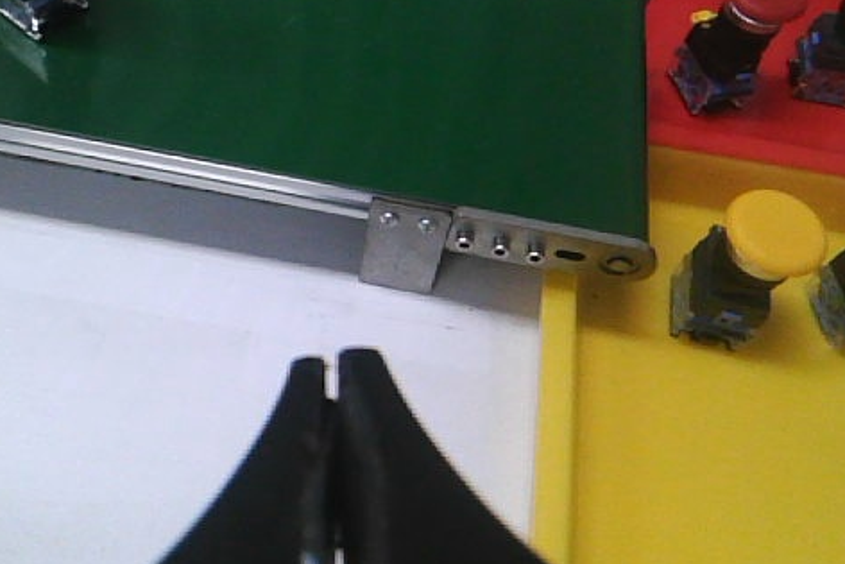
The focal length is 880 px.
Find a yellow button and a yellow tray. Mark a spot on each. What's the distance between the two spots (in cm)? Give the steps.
Yellow button: at (777, 242), depth ≈ 33.4 cm
Yellow tray: at (722, 489), depth ≈ 35.5 cm
Offset in the image plane ≈ 10.1 cm
Depth offset = 35.5 − 33.4 = 2.1 cm
Straight-line distance = √(offset in the image plane² + depth offset²) = √(10.1² + 2.1²) = 10.3 cm
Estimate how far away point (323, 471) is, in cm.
8.6
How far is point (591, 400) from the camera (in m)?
0.38
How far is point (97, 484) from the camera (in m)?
0.35
